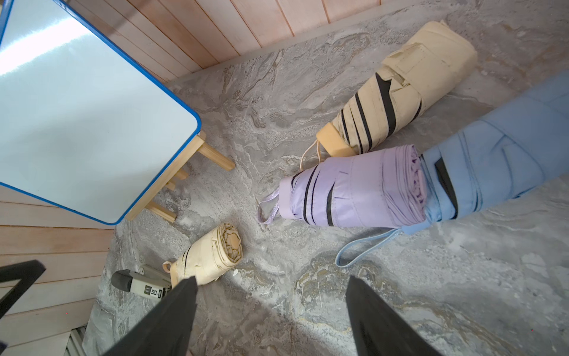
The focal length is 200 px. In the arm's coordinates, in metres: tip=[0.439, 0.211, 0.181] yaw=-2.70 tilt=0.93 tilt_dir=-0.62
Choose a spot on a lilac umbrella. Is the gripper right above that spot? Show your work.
Lilac umbrella: pixel (354, 187)
Spot straight below the gripper: (352, 264)
Offset right in the image ≈ 0.023 m
Offset up in the image ≈ 0.065 m
Image right, in the arm's axes = (cos(yaw), sin(yaw)) = (cos(-2.70), sin(-2.70)) = (-0.904, -0.427)
Image up, in the arm's axes = (-sin(yaw), cos(yaw)) = (0.427, -0.904)
Move = offset right × image right + offset up × image up = 0.023 × (-0.904, -0.427) + 0.065 × (0.427, -0.904) = (0.007, -0.069) m
Goal = tip + move = (0.439, 0.211) + (0.007, -0.069) = (0.446, 0.142) m
Distance to move = √(0.007² + (-0.069)²) = 0.069 m
Lined up (within 0.02 m)? 0.069 ≥ 0.02, so no
